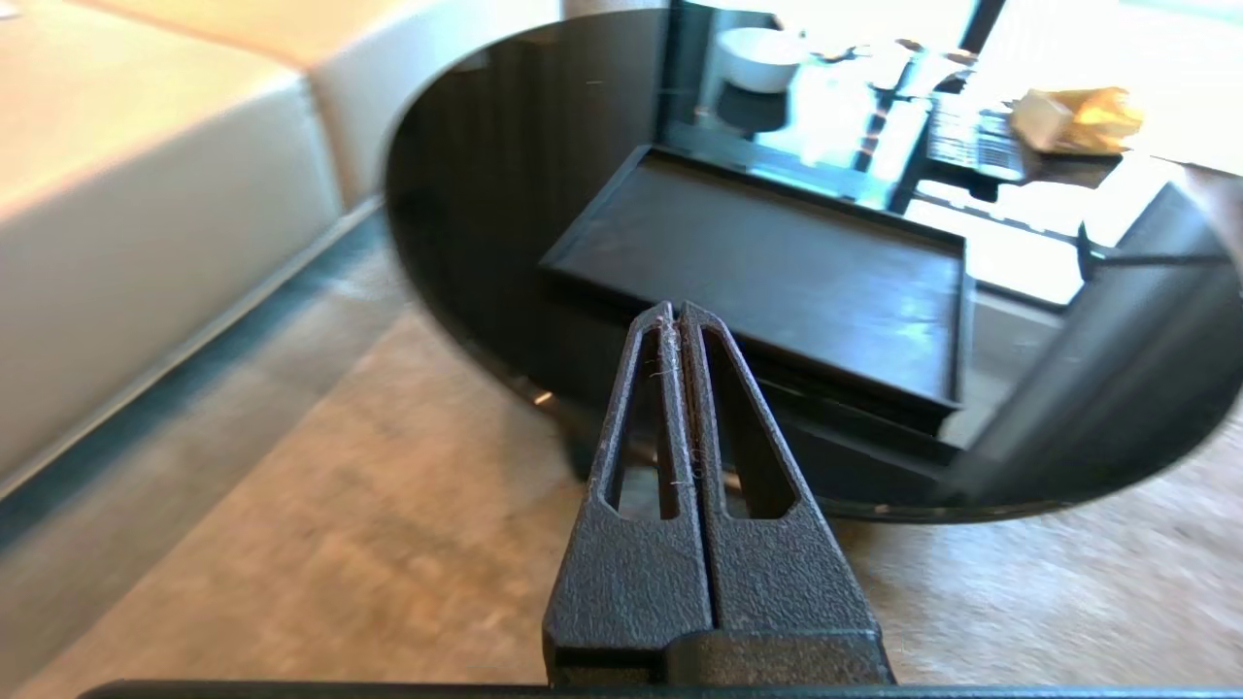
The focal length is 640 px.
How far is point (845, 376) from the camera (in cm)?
48.3
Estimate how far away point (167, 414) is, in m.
0.966
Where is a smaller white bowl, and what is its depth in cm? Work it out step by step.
Position in the image: (765, 51)
Edges: (725, 57), (800, 63)
Size in pixels = √((800 − 725)² + (63 − 57)²) = 75 px
Physical size ≈ 9.8 cm
Distance = focal length × physical size / size in pixels = 640 × 9.8 / 75 = 83.6 cm
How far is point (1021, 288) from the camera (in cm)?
60.6
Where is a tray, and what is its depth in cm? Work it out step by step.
Position in the image: (830, 280)
Edges: (595, 197), (966, 343)
Size in pixels = √((966 − 595)² + (343 − 197)²) = 399 px
Physical size ≈ 35.5 cm
Distance = focal length × physical size / size in pixels = 640 × 35.5 / 399 = 56.9 cm
